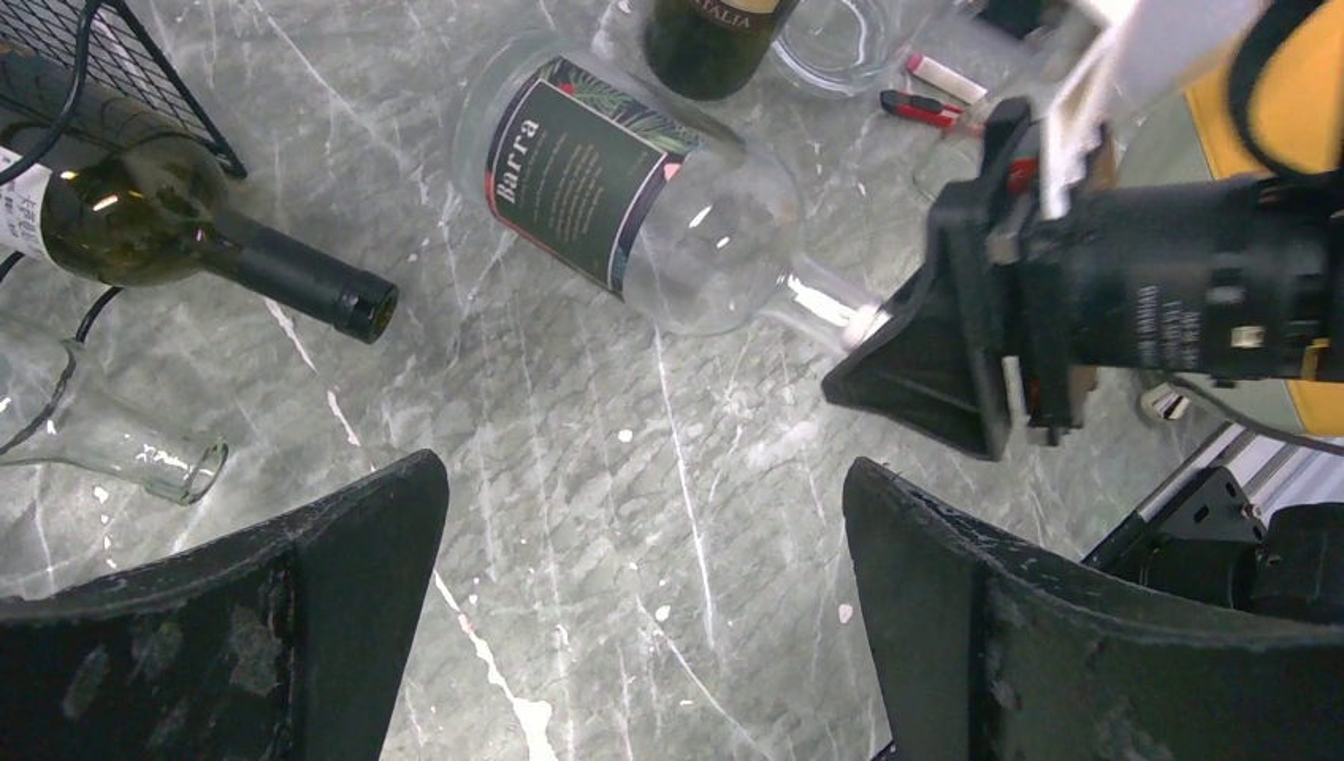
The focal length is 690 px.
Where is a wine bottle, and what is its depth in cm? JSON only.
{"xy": [707, 35], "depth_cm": 36.3}
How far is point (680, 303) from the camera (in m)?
0.281
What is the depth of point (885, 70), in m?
0.462
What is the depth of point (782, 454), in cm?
39.3
